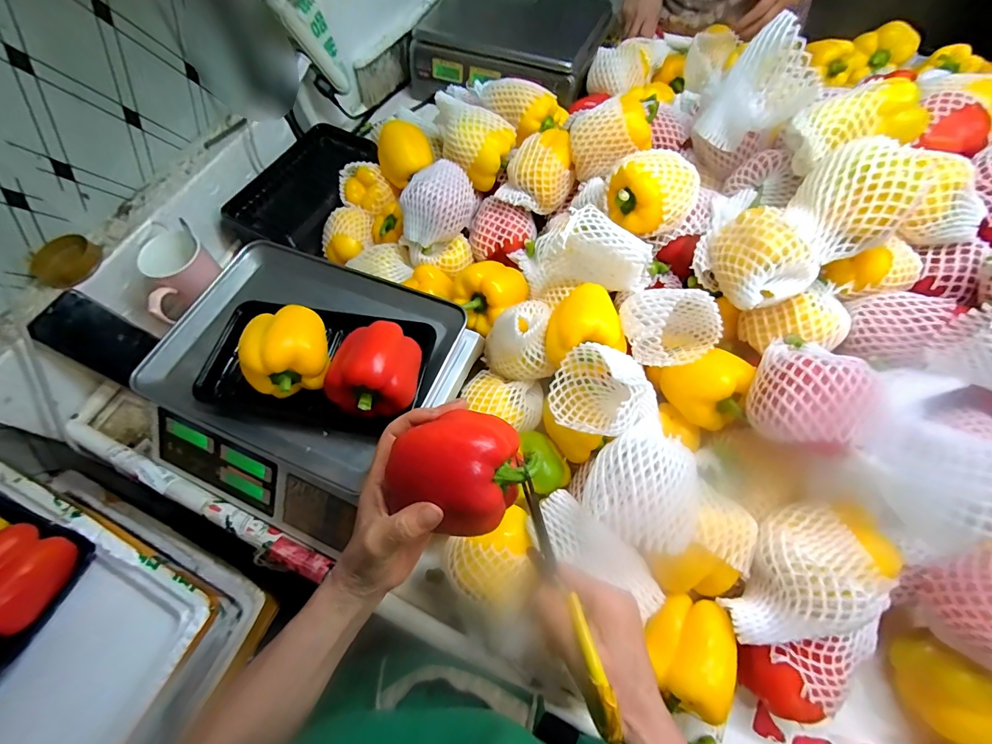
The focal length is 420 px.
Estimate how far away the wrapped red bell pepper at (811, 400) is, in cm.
38.0
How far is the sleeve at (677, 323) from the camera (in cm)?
46.0
